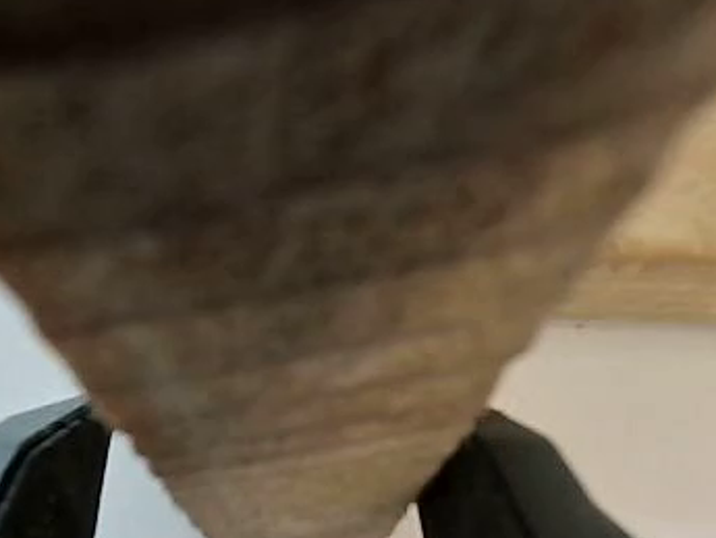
Camera distance of point (331,57) (centimeters)? No need to be exact. ~3 cm
Point (57,271) and point (411,460): which of them is farther from the lens? point (411,460)
Distance of point (364,520) from the lens (centimeters)? No need to be exact. ~9 cm
Which object lies further away from the lens, point (187,142) or point (426,514)? point (426,514)
what's the real distance point (326,160) to point (57,271)
I need it in centimeters. No need to be exact. ~2 cm
Is point (326,160) less than 1.9 cm out from the lens? no
